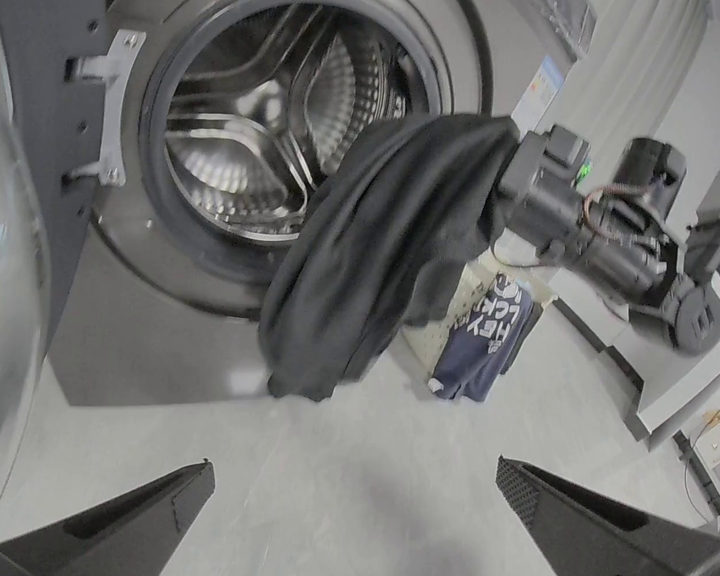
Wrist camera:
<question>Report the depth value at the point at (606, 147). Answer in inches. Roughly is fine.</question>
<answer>55</answer>
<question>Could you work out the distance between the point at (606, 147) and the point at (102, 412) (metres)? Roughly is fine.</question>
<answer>2.38</answer>
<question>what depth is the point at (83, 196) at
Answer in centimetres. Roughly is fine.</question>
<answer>17</answer>
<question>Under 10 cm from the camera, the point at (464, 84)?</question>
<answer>no</answer>
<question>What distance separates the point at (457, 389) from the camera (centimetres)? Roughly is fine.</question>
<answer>71</answer>
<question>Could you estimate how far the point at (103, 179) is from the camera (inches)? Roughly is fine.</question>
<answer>8</answer>
